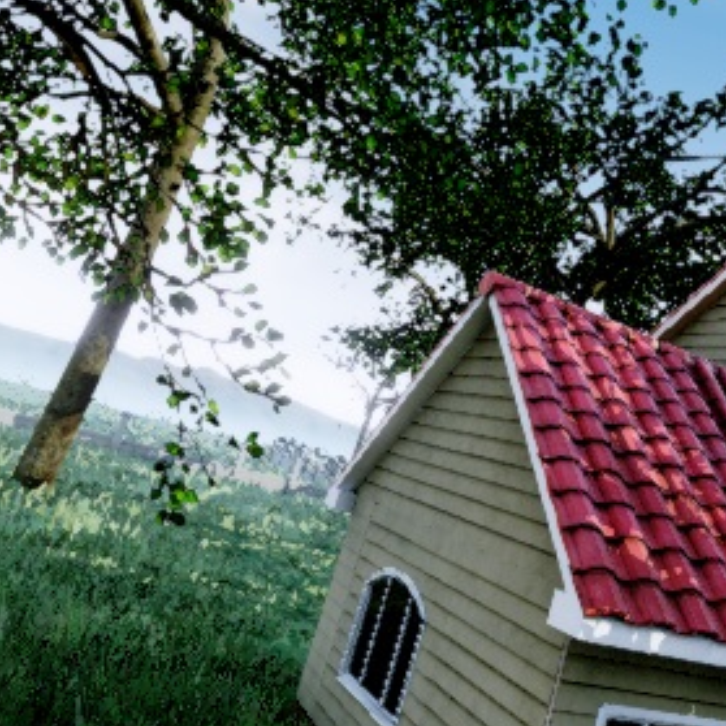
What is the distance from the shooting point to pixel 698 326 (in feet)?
46.8

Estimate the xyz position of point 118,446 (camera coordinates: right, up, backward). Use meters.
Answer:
(-12.05, -4.10, -46.89)

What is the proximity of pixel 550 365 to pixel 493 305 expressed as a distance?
3.83 feet

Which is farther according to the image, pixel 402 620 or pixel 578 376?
pixel 402 620

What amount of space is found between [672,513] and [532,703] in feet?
8.00

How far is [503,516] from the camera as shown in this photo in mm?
9221

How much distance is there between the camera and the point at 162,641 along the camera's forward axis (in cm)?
1487

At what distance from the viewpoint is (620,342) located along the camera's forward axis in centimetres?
1074

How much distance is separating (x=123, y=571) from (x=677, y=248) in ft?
91.9

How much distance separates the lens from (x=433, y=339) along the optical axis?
41.9 metres

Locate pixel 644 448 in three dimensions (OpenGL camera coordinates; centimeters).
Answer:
(323, -97, -910)

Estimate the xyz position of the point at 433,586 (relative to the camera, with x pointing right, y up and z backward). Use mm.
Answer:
(937, -2639, -10172)

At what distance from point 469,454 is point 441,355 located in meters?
1.59

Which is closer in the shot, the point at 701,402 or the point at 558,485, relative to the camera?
the point at 558,485

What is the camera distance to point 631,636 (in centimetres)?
720

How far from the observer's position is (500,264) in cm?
3000

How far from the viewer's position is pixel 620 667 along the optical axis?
7.75m

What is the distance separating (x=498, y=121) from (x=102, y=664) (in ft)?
99.2

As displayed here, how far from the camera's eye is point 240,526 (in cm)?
3259

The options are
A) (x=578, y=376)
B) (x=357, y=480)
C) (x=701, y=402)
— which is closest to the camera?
(x=578, y=376)

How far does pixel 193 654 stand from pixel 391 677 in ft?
15.8

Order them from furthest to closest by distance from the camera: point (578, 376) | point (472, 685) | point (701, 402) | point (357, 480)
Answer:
point (357, 480)
point (701, 402)
point (578, 376)
point (472, 685)

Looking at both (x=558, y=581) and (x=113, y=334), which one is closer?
(x=558, y=581)
